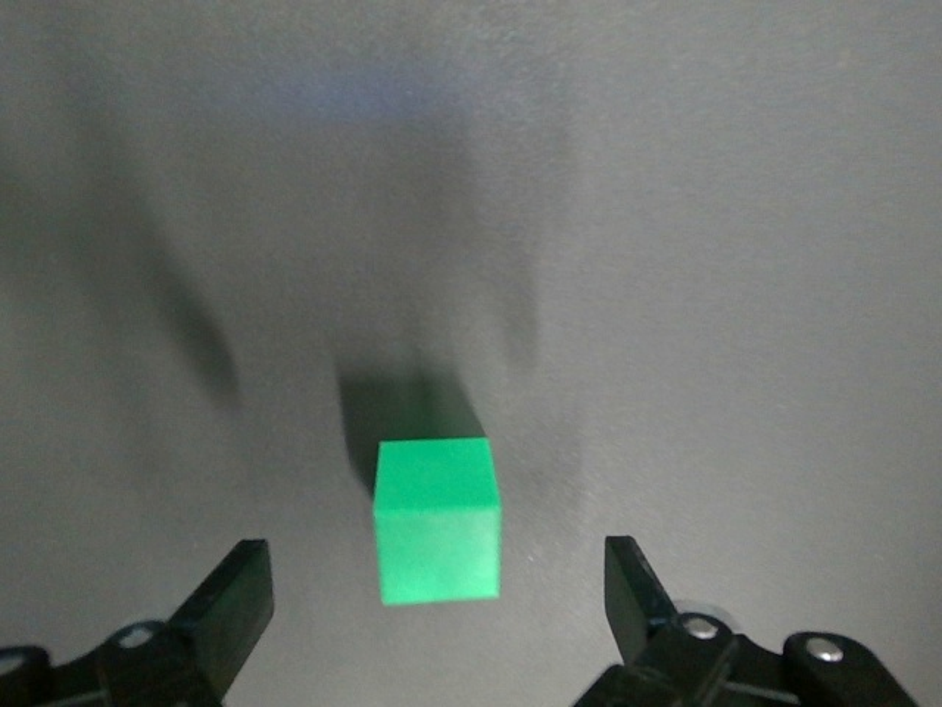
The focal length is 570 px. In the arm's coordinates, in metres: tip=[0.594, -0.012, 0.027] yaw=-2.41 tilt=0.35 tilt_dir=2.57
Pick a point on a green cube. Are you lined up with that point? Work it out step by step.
Green cube: pixel (437, 519)
Going straight down, the gripper lands at: (439, 575)
Error right in the picture ≈ 0.000 m
Error up in the picture ≈ 0.023 m
Picture right, in the arm's axes = (cos(yaw), sin(yaw)) = (cos(-2.41), sin(-2.41)) = (-0.744, -0.668)
Picture up, in the arm's axes = (-sin(yaw), cos(yaw)) = (0.668, -0.744)
Move = error right × picture right + error up × picture up = 0.000 × (-0.744, -0.668) + 0.023 × (0.668, -0.744) = (0.015, -0.017) m
Target = tip + move = (0.594, -0.012) + (0.015, -0.017) = (0.609, -0.029) m
Distance to move = √(0.015² + (-0.017)²) = 0.023 m
Lined up (within 0.02 m)? 0.023 ≥ 0.02, so no
